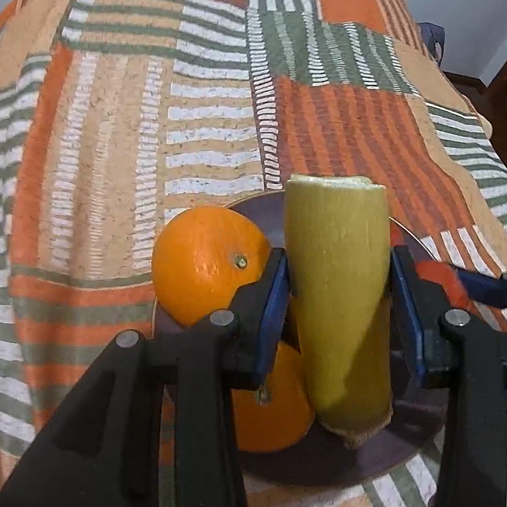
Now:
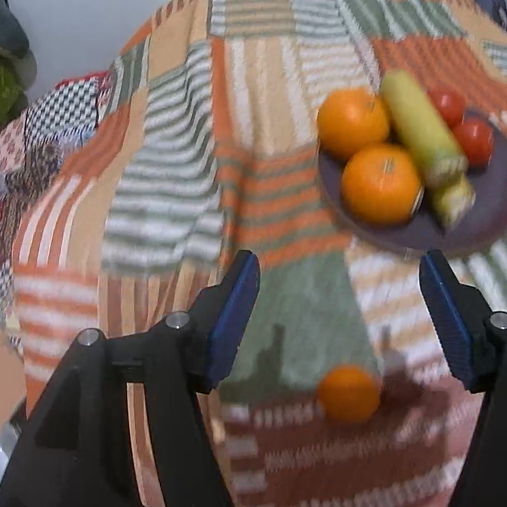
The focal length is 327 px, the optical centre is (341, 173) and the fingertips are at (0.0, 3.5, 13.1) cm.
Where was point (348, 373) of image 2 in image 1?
out of view
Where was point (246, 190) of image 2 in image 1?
[56, 345]
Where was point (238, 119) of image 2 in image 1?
[52, 212]
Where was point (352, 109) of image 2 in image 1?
[207, 257]
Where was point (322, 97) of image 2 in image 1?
[183, 180]
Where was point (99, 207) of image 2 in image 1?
out of view
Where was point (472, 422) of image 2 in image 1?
out of view
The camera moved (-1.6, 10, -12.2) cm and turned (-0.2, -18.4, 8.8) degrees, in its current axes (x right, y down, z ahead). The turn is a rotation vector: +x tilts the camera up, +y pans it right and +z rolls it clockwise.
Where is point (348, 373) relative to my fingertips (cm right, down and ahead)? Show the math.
Same point in image 1: out of view, so can't triangulate
Depth by eye ≈ 15.8 cm
Right of the camera ≈ 0.4 cm
Down from the camera ≈ 11.2 cm
From the fingertips = (right, down, depth) - fingertips = (0.4, 11.2, 15.8) - (0.0, 3.5, 13.1) = (0.4, 7.7, 2.7) cm
Between the fingers? no
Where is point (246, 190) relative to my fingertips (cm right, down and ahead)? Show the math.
Same point in image 1: (56, 345)
Lens distortion: too large to triangulate
Depth by eye ≈ 27.4 cm
Right of the camera ≈ -8.3 cm
Down from the camera ≈ 1.5 cm
From the fingertips = (right, down, depth) - fingertips = (-8.3, 1.5, 27.4) - (0.0, 3.5, 13.1) = (-8.3, -2.0, 14.3) cm
Between the fingers? no
